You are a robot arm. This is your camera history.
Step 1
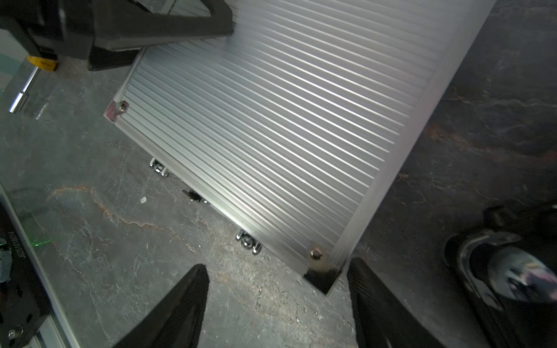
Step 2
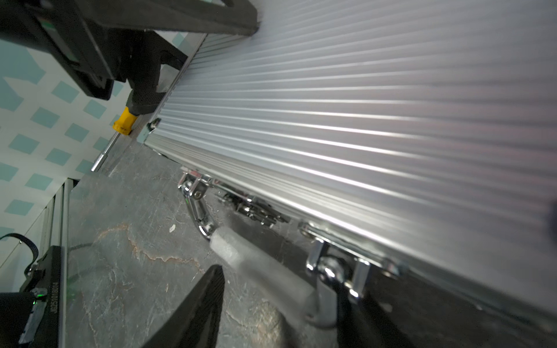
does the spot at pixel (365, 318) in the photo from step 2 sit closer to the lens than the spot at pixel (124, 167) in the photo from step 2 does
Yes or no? Yes.
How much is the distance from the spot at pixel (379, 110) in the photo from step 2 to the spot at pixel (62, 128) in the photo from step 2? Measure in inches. 23.3
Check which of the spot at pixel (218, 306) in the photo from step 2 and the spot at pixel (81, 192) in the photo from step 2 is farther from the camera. spot at pixel (81, 192) in the photo from step 2
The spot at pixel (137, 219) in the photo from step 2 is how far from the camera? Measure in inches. 8.6
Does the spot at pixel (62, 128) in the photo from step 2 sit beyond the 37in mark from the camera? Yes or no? No.
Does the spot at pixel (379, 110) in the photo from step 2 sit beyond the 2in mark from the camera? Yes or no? Yes.
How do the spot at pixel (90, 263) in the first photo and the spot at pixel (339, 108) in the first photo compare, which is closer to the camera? spot at pixel (339, 108) in the first photo
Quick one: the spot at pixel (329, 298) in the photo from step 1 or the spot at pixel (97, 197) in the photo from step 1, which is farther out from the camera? spot at pixel (97, 197) in the photo from step 1
